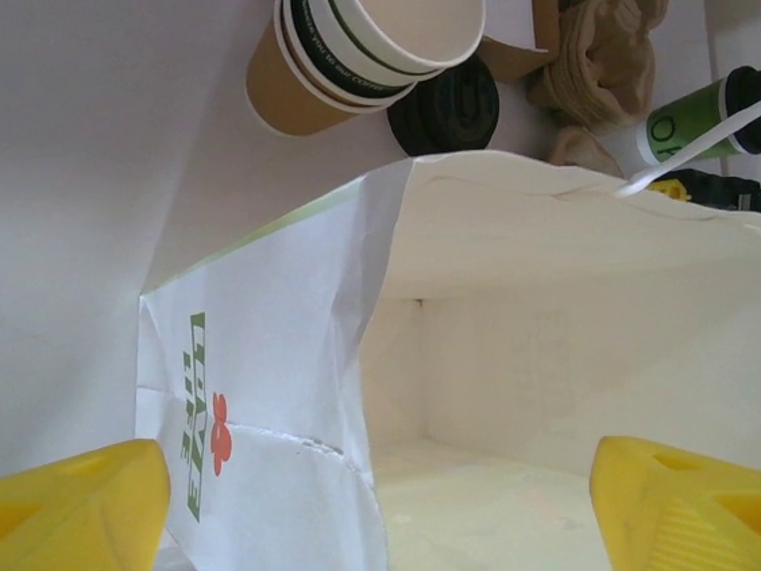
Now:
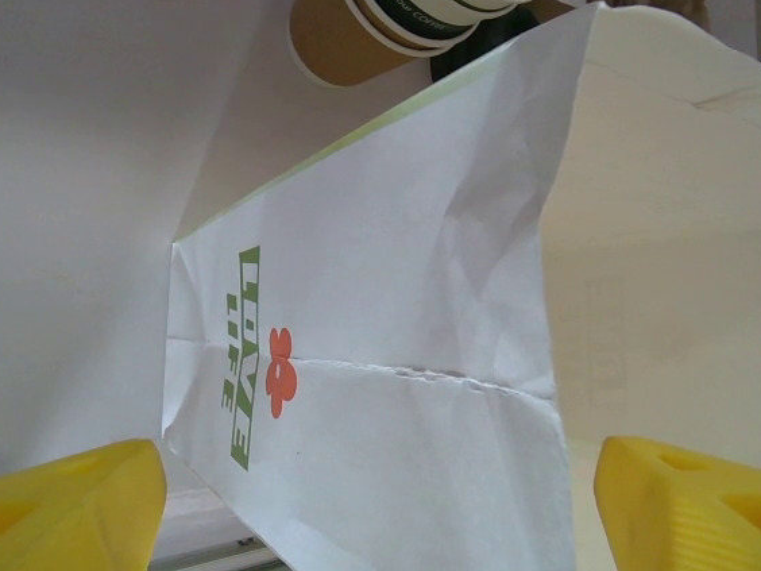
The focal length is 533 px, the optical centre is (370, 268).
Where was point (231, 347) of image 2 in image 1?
[188, 402]
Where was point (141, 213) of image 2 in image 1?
[109, 268]
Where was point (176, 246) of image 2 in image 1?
[142, 299]
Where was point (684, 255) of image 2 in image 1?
[614, 290]
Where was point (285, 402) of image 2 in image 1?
[223, 462]
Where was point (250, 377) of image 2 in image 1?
[200, 433]
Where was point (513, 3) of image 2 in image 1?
[441, 67]
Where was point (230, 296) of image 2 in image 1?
[185, 354]
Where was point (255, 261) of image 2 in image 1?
[202, 325]
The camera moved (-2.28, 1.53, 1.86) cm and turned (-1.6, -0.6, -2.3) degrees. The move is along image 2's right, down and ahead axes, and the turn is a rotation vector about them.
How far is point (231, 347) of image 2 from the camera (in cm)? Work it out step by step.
In image 1: (188, 402)
Lens distortion: small
With the camera's turn undone = (188, 402) rotated by (1.6, 0.6, 2.3) degrees = (190, 379)
Parallax in x = 190 − 231 = -41 px
Pixels from centre = 190 − 370 = -180 px
Depth = (focal length × move right − pixels from centre × move ahead) / parallax = (533 × (-2.28) − (-180) × 1.86) / (-41) = (-1215.24 − (-334.8)) / (-41) = -880.44 / (-41) = 21.5 cm
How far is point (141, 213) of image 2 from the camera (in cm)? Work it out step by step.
In image 1: (109, 268)
Lens distortion: small
With the camera's turn undone = (109, 268) rotated by (1.6, 0.6, 2.3) degrees = (116, 243)
Parallax in y = 243 − 213 = 30 px
Pixels from centre = 243 − 268 = -25 px
Depth = (focal length × move down − pixels from centre × move ahead) / parallax = (533 × 1.53 − (-25) × 1.86) / 30 = (815.49 − (-46.5)) / 30 = 861.99 / 30 = 28.7 cm
